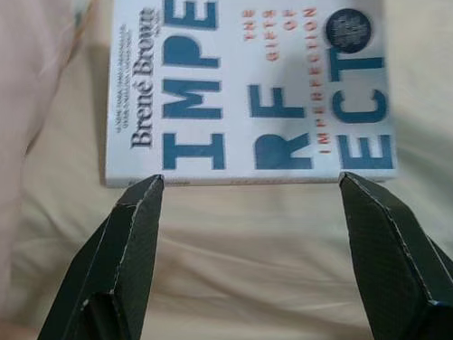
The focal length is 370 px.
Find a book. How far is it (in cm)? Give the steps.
Position in the image: (246, 89)
Edge pixels: (108, 78), (387, 78)
Apparent span = 387 - 108 = 279 px
Physical span ~ 18.9 cm
Distance = focal length * physical span / apparent span = 370 * 18.9 / 279 = 25.1 cm
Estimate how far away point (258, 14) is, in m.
0.27
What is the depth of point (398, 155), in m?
0.27
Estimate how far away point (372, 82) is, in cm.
25.7
